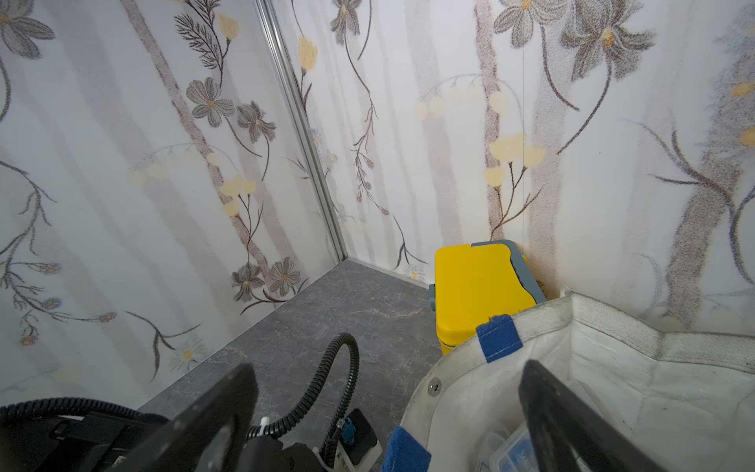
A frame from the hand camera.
Where does the yellow lidded box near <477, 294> sit laterally compared with the fingertips? Answer in centimetres. Positive means right. +14.7
Question for the scene: gripper goes 50cm ahead in its facing direction — is the yellow lidded box still beyond it? no
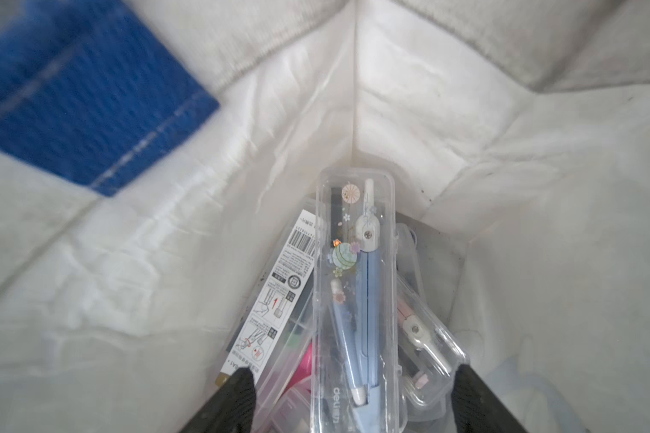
Where does the labelled case near <282, 293> sit laterally compared with the fingertips? Answer in centimetres. Use signs: + is right. -4.0
Question for the scene: gripper goes 6cm ahead in its facing direction — is the labelled case near <282, 293> still beyond it? yes
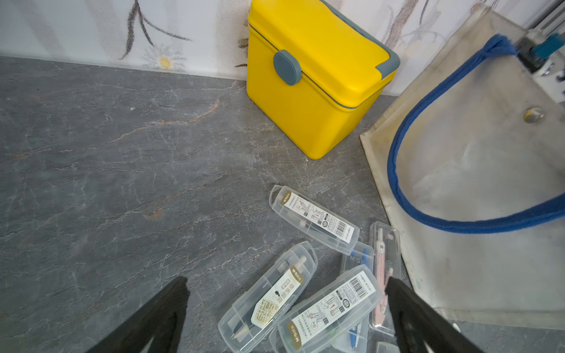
Where does the blue strap handle near <392, 166> sit laterally compared with the fingertips? Answer in centimetres. Use signs: + is right. +14.9
Question for the scene: gripper goes 26cm ahead in its facing direction — is the blue strap handle near <392, 166> still beyond it? no
